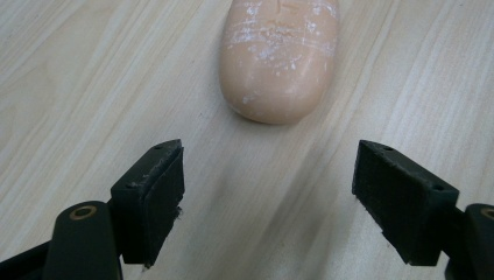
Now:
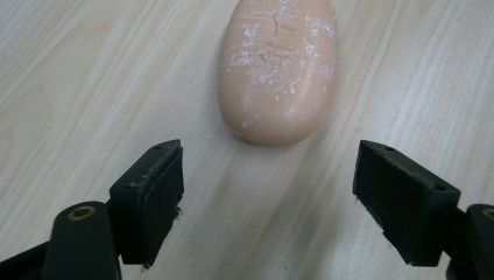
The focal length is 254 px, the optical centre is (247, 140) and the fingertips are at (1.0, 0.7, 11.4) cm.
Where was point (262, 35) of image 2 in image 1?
[265, 13]
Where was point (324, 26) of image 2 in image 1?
[326, 5]
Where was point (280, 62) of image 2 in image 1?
[282, 39]
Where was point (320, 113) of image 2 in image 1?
[321, 91]
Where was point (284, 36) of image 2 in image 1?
[286, 14]
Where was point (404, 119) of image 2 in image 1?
[405, 101]
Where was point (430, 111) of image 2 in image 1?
[431, 94]
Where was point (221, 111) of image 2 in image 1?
[223, 88]
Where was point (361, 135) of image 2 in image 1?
[361, 117]
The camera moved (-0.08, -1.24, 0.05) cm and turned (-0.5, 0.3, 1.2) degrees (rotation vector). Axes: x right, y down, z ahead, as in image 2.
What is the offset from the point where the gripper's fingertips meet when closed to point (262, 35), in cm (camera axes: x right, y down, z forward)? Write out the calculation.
Same point in image 1: (265, 13)
Lens distortion: small
Corrected for the turn = (265, 13) rotated by (0.5, -0.3, -1.2) degrees = (261, 10)
Shift in y = 10 - 35 = -25 px
Pixels from centre = 10 - 140 = -130 px
Depth = (focal length * move down - pixels from centre * move ahead) / shift = (254 * (-1.24) - (-130) * 0.05) / (-25) = (-314.96 - (-6.5)) / (-25) = -308.46 / (-25) = 12.3 cm
Right of the camera = (x - centre x) * depth / focal length = (262 - 247) * 12.3 / 254 = 0.7 cm
Down from the camera = (y - centre y) * depth / focal length = (35 - 140) * 12.3 / 254 = -5.1 cm
Offset = (right, down, depth) - fingertips = (0.7, -5.1, 12.3) - (1.0, 0.7, 11.4) = (-0.3, -5.8, 0.9) cm
Would closing now pinch that exact spot? no
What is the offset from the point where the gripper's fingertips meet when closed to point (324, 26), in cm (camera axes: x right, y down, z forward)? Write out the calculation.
Same point in image 1: (326, 5)
Lens distortion: small
Corrected for the turn = (326, 5) rotated by (0.5, -0.3, -1.2) degrees = (322, 1)
Shift in y = 1 - 26 = -25 px
Pixels from centre = 1 - 140 = -139 px
Depth = (focal length * move down - pixels from centre * move ahead) / shift = (254 * (-1.24) - (-139) * 0.05) / (-25) = (-314.96 - (-6.95)) / (-25) = -308.01 / (-25) = 12.3 cm
Right of the camera = (x - centre x) * depth / focal length = (324 - 247) * 12.3 / 254 = 3.7 cm
Down from the camera = (y - centre y) * depth / focal length = (26 - 140) * 12.3 / 254 = -5.5 cm
Offset = (right, down, depth) - fingertips = (3.7, -5.5, 12.3) - (1.0, 0.7, 11.4) = (2.7, -6.2, 0.9) cm
Would closing now pinch that exact spot? no
